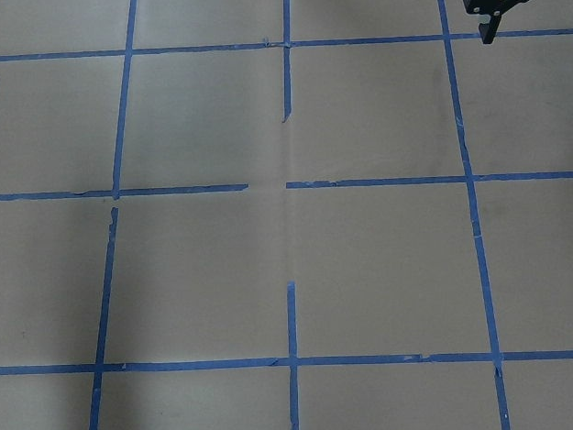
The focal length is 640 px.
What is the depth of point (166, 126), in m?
0.94
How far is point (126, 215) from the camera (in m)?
0.88
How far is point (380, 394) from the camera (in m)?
0.77
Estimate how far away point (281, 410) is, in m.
0.76
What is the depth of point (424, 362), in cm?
77.5
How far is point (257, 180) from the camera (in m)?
0.89
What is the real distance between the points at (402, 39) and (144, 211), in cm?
46.5
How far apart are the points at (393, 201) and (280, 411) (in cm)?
31.1
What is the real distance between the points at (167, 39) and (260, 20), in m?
0.15
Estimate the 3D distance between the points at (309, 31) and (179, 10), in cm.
21.4
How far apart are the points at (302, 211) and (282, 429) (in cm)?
27.9
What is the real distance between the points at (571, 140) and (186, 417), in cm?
63.3
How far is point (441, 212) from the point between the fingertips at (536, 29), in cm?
33.4
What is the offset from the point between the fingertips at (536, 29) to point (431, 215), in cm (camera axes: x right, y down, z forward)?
-2.4, 17.5, 28.9
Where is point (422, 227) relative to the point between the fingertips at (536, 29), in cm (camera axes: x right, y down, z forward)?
-3.8, 19.1, 27.9
